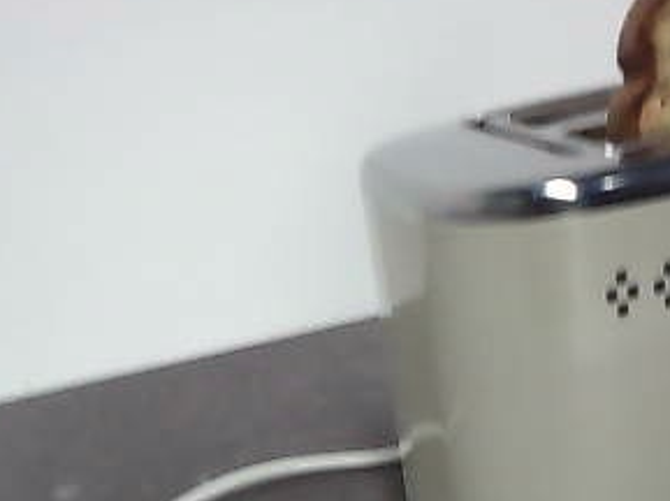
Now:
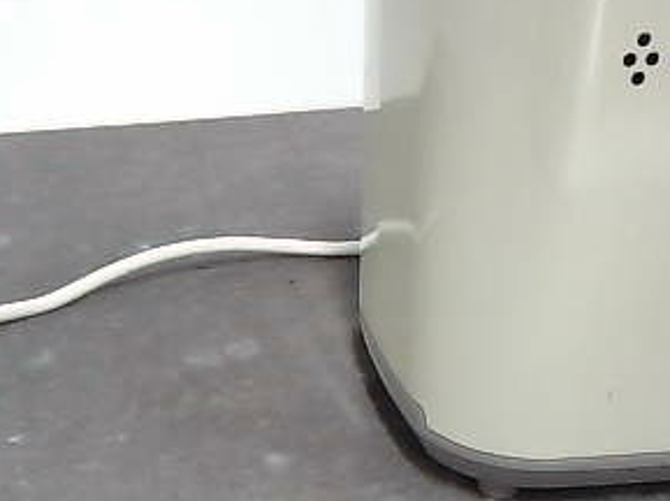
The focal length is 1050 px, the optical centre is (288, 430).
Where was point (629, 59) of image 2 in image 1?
[612, 295]
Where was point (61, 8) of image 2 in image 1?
[104, 269]
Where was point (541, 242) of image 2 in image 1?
[565, 458]
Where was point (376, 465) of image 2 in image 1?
out of view
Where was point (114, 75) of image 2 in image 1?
[158, 319]
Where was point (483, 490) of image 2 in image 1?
out of view
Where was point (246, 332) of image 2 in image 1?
out of view
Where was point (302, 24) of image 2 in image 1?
[324, 248]
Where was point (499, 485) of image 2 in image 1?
out of view
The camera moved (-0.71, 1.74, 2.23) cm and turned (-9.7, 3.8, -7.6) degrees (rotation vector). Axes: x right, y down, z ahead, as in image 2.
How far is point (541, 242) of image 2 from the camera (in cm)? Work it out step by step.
In image 1: (565, 458)
Lens distortion: small
Without the rotation = (565, 458) rotated by (9.7, -3.8, 7.6) degrees = (499, 312)
Disparity in y = 312 - 242 = 70 px
Pixels from centre = 312 - 430 = -118 px
Depth = (focal length · move down - pixels from centre · move ahead) / disparity = (1050 · 1.74 - (-118) · 2.23) / 70 = (1827 - (-263.14)) / 70 = 2090.14 / 70 = 29.9 cm
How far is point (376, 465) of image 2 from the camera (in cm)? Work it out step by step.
In image 1: out of view, so can't triangulate
Depth ≈ 37.5 cm
